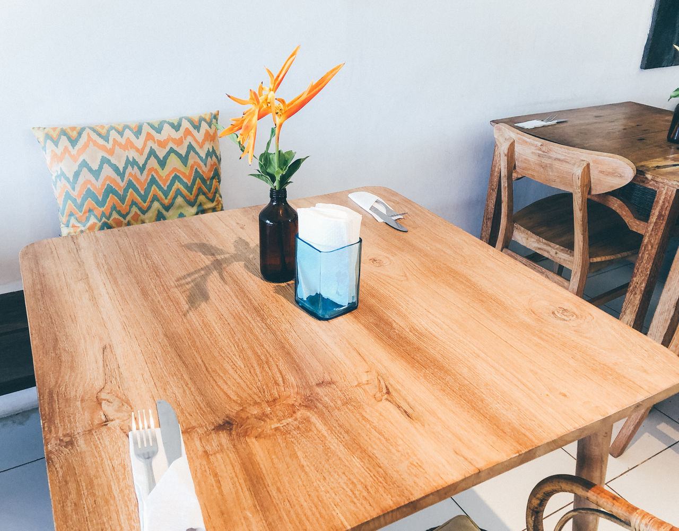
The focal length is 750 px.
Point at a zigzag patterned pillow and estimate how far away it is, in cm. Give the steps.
Position in the image: (133, 171)
Opposite edges: (53, 179), (220, 162)
Size in pixels = sqrt((220 - 53)**2 + (179 - 162)**2) = 168 px
Physical size ~ 34.4 cm
Distance = focal length * physical size / size in pixels = 750 * 34.4 / 168 = 153.6 cm
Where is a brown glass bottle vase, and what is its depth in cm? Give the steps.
Position in the image: (278, 238)
Opposite edges: (277, 281), (278, 189)
Size in pixels = sqrt((278 - 277)**2 + (281 - 189)**2) = 92 px
Physical size ~ 13.4 cm
Distance = focal length * physical size / size in pixels = 750 * 13.4 / 92 = 109.2 cm
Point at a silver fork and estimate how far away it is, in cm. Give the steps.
Position in the image: (145, 444)
Opposite edges: (140, 411), (150, 490)
Size in pixels = sqrt((150 - 140)**2 + (490 - 411)**2) = 80 px
Physical size ~ 8.8 cm
Distance = focal length * physical size / size in pixels = 750 * 8.8 / 80 = 82.5 cm
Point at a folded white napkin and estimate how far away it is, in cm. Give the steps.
Position in the image: (327, 240)
Opposite edges: (325, 298), (329, 204)
Size in pixels = sqrt((329 - 325)**2 + (298 - 204)**2) = 94 px
Physical size ~ 12.6 cm
Distance = focal length * physical size / size in pixels = 750 * 12.6 / 94 = 100.5 cm
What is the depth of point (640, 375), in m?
0.92
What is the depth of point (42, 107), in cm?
148.9
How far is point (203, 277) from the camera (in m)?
1.12
